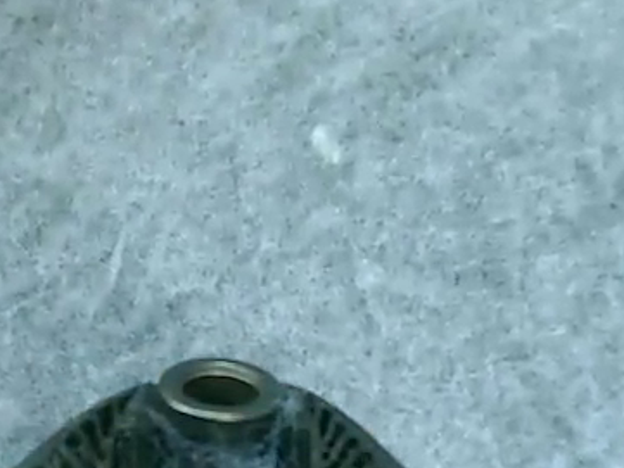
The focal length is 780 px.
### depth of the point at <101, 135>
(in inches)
7.1

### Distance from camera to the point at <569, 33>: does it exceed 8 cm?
Yes.

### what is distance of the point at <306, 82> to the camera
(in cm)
17.2

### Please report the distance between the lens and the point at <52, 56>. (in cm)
18.5

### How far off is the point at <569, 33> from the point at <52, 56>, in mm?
116

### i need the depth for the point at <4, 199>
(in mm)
183

